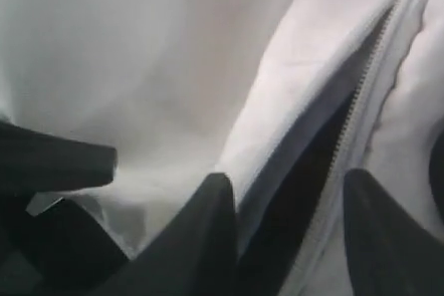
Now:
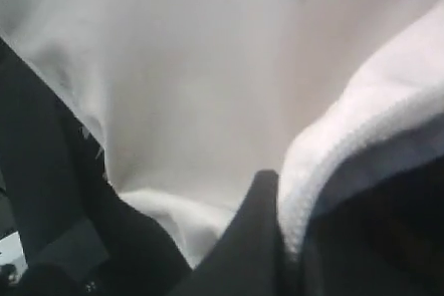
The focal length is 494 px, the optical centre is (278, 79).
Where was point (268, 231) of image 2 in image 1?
on the gripper
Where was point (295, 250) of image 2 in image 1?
on the gripper
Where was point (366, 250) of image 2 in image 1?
on the gripper
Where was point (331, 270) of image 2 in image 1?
on the gripper
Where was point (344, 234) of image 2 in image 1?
on the gripper
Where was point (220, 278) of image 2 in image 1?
on the gripper
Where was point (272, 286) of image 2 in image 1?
on the gripper
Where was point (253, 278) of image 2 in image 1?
on the gripper
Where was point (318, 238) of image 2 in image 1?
on the gripper
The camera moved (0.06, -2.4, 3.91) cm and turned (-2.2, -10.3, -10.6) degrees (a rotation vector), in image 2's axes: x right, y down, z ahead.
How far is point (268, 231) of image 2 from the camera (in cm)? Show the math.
Same point in image 1: it moves with the camera, so can't triangulate
Estimated depth ≈ 8.9 cm
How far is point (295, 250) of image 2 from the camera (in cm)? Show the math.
Same point in image 1: it moves with the camera, so can't triangulate
Estimated depth ≈ 9.0 cm
